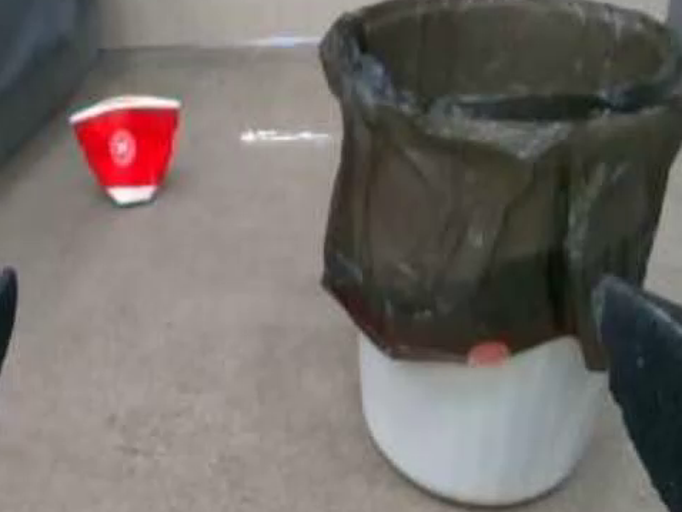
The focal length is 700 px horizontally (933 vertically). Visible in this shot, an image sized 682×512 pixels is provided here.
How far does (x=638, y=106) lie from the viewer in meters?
0.451

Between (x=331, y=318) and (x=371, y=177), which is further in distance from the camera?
(x=331, y=318)

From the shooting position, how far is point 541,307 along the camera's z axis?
486mm

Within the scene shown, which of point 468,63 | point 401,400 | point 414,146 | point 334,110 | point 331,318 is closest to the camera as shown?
point 414,146

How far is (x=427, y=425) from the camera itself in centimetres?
52.4

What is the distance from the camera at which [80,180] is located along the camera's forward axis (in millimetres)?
1001

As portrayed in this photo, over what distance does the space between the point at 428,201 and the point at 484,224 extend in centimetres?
3.6

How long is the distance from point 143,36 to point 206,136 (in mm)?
449

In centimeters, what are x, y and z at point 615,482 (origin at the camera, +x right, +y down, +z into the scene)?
(20.2, 12.8, 56.1)

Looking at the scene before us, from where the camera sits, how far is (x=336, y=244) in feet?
1.818

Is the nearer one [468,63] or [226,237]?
[468,63]

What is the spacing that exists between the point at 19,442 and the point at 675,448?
569 millimetres

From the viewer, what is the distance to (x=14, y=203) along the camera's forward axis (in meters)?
0.941

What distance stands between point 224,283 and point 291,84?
0.568 meters

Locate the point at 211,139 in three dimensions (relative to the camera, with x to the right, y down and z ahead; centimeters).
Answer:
(-20.4, -13.9, 111.0)

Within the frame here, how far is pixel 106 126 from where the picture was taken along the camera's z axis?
91.2 centimetres

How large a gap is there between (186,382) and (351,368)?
6.10 inches

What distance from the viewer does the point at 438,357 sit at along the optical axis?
50.0 centimetres

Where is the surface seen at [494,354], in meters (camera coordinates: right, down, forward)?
(0.100, 0.050, 0.493)

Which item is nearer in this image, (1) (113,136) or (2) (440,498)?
(2) (440,498)

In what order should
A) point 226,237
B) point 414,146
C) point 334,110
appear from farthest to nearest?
1. point 334,110
2. point 226,237
3. point 414,146

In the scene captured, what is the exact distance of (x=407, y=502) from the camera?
0.540 meters

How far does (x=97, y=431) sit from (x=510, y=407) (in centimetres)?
33.7
